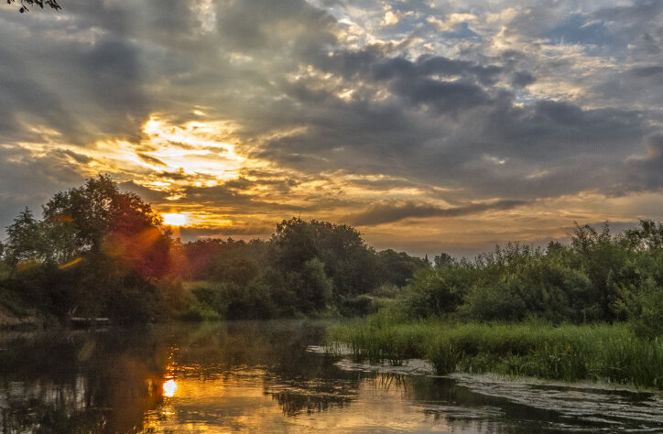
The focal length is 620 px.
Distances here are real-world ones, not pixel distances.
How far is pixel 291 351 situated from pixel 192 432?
16.3m

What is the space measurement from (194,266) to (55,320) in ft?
111

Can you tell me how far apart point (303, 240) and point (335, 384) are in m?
62.3

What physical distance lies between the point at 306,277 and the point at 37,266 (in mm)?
33820

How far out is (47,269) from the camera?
44473 mm

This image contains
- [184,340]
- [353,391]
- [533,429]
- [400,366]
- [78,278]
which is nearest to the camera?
[533,429]

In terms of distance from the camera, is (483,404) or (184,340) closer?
(483,404)

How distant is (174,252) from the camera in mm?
56319

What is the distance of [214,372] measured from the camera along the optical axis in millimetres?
18994

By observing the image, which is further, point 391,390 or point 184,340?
point 184,340

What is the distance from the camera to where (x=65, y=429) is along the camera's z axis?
10753mm

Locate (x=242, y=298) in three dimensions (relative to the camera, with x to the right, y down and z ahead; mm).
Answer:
(-8755, 8182, 62866)

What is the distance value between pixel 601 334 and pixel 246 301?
163 feet

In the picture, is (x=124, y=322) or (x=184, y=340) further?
(x=124, y=322)

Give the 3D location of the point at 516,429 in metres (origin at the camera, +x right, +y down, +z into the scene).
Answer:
(3.03, 3.48, 9.88)

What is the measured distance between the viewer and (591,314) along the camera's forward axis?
67.9 feet

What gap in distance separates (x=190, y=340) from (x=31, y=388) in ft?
61.0

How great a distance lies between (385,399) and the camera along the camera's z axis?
1324 centimetres

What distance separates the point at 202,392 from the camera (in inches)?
586

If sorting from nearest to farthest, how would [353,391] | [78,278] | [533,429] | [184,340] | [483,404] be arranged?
[533,429], [483,404], [353,391], [184,340], [78,278]

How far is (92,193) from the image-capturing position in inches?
1999

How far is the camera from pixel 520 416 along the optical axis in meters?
10.9

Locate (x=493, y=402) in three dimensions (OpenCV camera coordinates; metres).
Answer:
(3.30, 3.78, 12.38)
